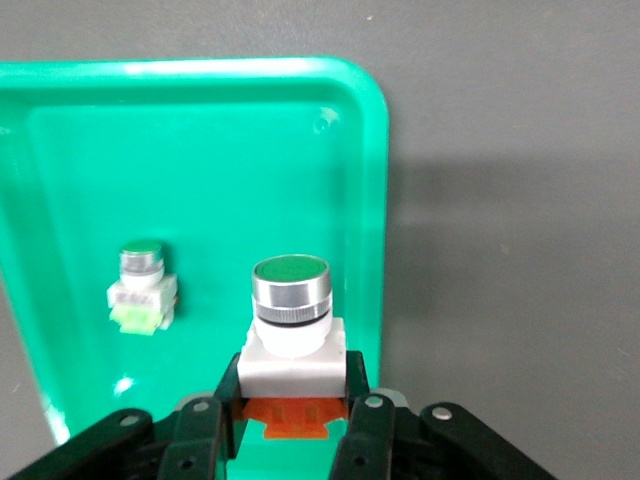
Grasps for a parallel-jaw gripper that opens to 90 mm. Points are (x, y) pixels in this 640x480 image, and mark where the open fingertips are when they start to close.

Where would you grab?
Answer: [[110, 276], [188, 285]]

